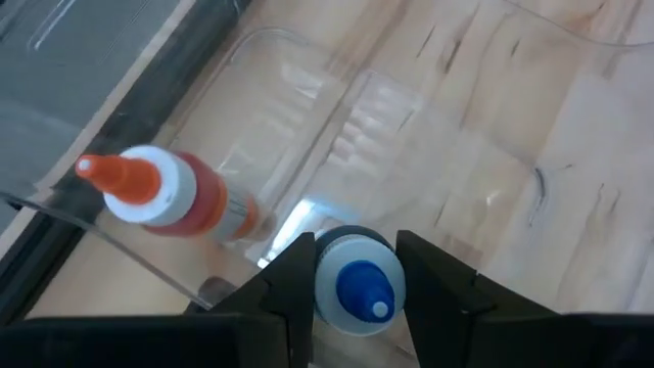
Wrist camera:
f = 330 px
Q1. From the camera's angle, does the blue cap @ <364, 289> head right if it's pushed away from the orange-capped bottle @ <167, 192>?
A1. Yes.

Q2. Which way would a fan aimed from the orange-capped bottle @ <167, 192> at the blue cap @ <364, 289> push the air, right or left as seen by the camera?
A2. Right.

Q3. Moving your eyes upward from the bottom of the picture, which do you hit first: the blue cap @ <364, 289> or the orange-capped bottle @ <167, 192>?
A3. The blue cap.

